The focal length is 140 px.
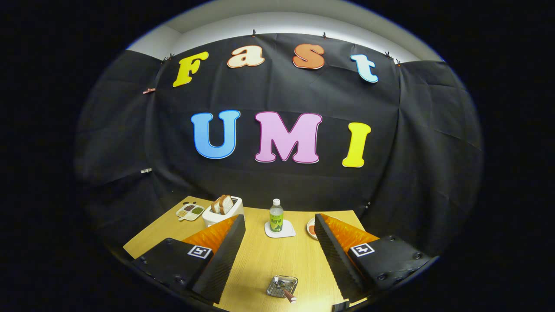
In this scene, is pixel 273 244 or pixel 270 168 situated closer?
pixel 273 244

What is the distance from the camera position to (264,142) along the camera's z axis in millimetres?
742

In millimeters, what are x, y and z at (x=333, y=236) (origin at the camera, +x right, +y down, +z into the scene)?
(41, 68, 92)

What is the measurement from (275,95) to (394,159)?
2.716ft

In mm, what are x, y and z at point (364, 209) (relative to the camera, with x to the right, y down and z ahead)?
(578, 382, 818)

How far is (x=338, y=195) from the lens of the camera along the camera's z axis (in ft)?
2.62

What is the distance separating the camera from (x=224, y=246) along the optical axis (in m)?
0.08

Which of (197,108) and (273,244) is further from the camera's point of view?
(197,108)

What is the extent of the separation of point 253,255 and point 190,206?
0.59 m

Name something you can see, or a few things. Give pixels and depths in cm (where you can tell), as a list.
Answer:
- green-labelled bottle (276, 216): 54.1 cm
- white plate (311, 228)
- square shiny wire cutlery holder (282, 286)
- white toaster (215, 218): 47.5 cm
- wooden table (256, 260): 41.1 cm
- small divided dish (190, 211): 69.1 cm

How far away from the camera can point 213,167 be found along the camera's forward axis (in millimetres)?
817

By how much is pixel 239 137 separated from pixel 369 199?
3.087ft

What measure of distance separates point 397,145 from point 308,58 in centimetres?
78.2

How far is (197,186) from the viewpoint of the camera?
34.58 inches

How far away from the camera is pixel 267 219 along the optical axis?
2.325 feet

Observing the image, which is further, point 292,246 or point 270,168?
point 270,168

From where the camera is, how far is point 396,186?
0.67 metres

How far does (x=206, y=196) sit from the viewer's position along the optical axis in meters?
0.90
